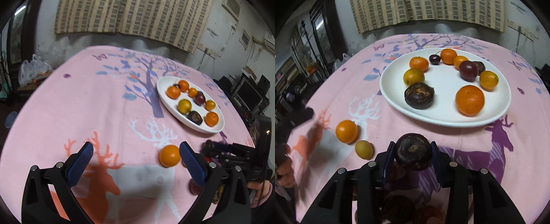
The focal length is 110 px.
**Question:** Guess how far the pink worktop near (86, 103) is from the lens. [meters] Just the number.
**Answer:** 0.209

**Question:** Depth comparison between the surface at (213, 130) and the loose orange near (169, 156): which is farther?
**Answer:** surface at (213, 130)

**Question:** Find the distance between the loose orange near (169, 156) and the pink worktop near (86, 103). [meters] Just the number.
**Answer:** 0.192

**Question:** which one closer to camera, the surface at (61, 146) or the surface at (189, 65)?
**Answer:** surface at (61, 146)

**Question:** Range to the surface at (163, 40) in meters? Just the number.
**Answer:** 0.802

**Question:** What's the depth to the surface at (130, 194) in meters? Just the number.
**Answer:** 0.119

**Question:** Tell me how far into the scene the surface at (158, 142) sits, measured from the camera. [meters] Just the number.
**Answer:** 0.195

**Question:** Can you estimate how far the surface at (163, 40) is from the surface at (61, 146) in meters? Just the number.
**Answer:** 1.062

